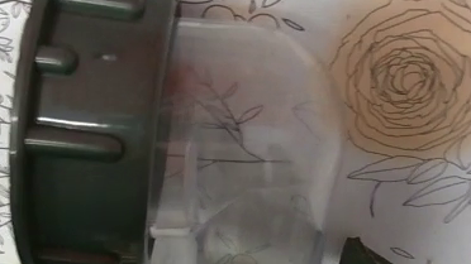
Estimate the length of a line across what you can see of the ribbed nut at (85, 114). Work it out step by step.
Real size ≈ 2.4 cm
Opposite edges: (11, 108), (162, 121)
Size in the image = √((162 - 11)² + (121 - 108)²) = 152 px
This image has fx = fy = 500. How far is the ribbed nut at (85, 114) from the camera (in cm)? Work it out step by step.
Distance = focal length × real size / size in the image = 500 × 2.4 / 152 = 7.9 cm
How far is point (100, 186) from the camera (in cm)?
8.6
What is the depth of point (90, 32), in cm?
8.4
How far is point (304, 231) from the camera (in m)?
0.14
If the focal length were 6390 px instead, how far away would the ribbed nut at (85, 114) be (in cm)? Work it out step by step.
Distance = focal length × real size / size in the image = 6390 × 2.4 / 152 = 100.9 cm
